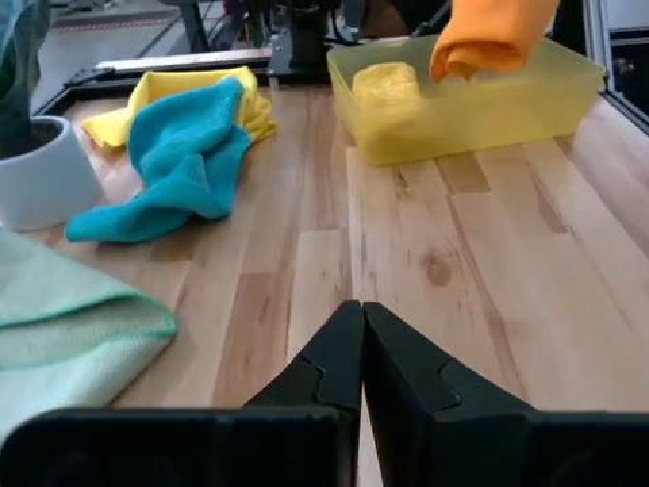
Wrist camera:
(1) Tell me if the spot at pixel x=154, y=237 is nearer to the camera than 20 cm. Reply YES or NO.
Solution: NO
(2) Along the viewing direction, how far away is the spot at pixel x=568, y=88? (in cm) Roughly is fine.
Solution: That's 43 cm.
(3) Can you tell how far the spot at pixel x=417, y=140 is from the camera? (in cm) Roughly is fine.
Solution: I'd estimate 44 cm.
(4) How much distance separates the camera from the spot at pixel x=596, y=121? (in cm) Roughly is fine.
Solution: Estimated at 48 cm.
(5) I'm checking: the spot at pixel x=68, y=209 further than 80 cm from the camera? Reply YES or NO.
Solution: NO
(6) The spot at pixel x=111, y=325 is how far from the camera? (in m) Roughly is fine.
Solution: The depth is 0.32 m.
